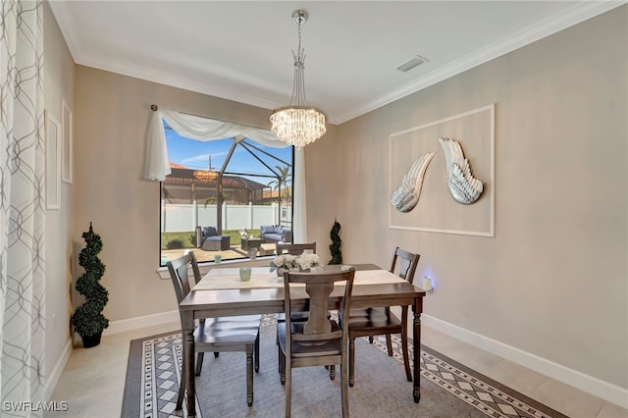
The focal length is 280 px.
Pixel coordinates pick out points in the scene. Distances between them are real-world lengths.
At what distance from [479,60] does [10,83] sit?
355cm

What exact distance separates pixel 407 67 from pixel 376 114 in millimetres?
1030

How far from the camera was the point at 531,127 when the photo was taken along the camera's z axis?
8.25 ft

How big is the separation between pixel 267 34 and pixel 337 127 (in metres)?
2.51

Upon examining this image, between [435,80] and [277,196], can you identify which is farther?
[277,196]

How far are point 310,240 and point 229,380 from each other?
104 inches

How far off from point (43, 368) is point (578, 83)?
4.09 metres

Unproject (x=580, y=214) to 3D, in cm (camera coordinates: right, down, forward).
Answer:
(208, 4, 222)

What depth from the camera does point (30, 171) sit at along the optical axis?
4.81 ft

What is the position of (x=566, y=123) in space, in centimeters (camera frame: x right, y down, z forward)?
(204, -69, 230)

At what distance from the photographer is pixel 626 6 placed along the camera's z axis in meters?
2.01

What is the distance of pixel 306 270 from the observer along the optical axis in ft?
7.77

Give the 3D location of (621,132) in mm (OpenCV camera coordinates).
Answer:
(2194, -542, 2029)

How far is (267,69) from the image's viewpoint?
3.24 meters

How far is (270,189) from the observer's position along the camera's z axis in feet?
15.2

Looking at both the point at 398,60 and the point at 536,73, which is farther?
the point at 398,60

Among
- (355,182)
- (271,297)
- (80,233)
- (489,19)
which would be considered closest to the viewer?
(271,297)

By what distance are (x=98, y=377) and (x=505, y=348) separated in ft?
11.7

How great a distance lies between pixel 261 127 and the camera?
13.6ft

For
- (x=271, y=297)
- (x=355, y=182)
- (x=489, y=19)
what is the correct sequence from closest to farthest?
(x=271, y=297) → (x=489, y=19) → (x=355, y=182)

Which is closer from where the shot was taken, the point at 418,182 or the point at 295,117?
the point at 295,117

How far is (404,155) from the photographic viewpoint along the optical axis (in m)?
3.71

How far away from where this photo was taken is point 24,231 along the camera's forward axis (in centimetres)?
143
